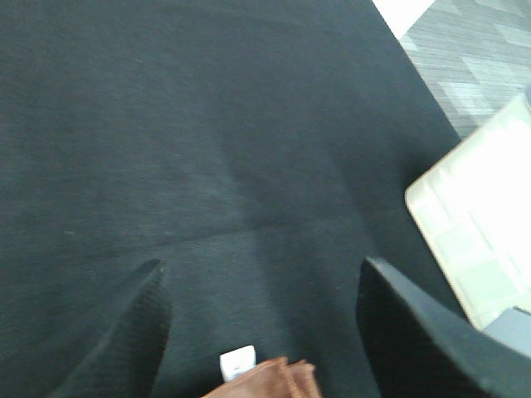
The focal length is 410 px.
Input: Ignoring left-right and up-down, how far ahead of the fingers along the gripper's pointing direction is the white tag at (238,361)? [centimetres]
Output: 15.5 cm
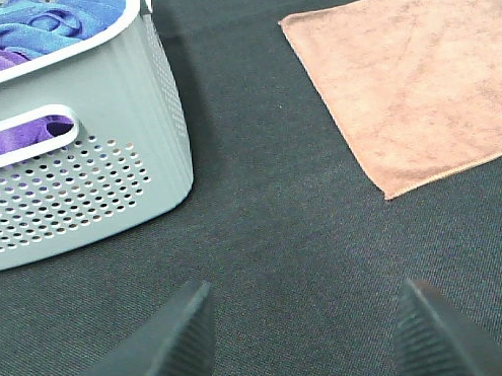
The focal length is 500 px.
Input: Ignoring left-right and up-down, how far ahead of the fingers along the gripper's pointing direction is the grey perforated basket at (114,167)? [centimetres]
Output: 27.0 cm
